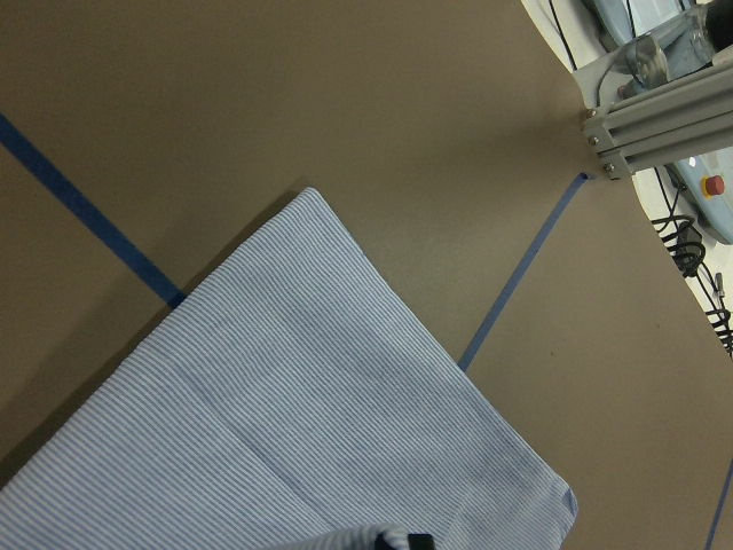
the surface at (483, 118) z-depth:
17.3 inches.
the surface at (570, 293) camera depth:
19.0 inches.
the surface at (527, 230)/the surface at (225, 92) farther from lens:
The surface at (527, 230).
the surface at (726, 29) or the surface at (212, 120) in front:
The surface at (212, 120).
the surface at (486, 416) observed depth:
15.9 inches.
